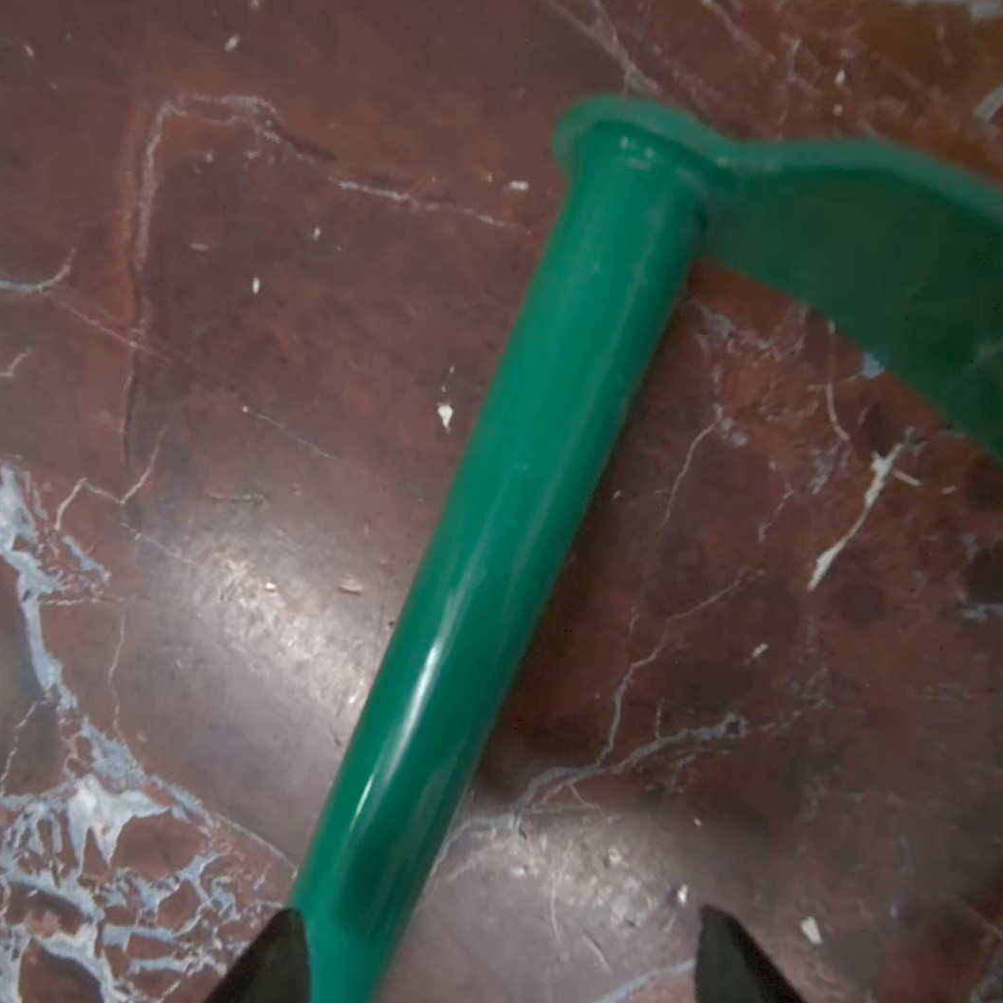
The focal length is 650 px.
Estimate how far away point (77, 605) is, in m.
0.14
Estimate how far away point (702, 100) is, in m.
0.11
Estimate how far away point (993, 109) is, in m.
0.11
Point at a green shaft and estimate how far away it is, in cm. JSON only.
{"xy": [629, 224], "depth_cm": 9.2}
